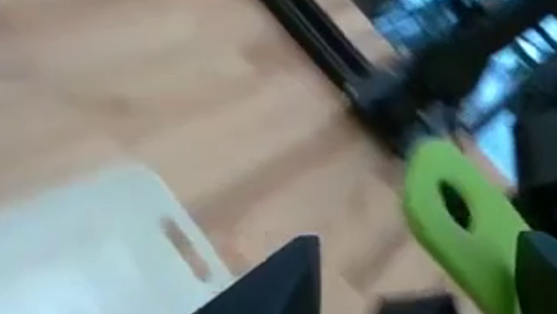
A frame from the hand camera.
Prompt: The spot at 66,243 further away than the spot at 486,74? True or false?
Response: false

Prompt: In terms of distance from the camera, does the spot at 414,134 exceed the spot at 130,34? True or false?
Response: true

Prompt: Tell me whether the spot at 159,239 is closer to the camera than the spot at 341,78. True or false?
Response: true

Prompt: distance camera the spot at 38,74
Response: approx. 57.5 cm

Prompt: Q: distance between the spot at 486,74 and the spot at 159,239?
Response: approx. 38.3 cm

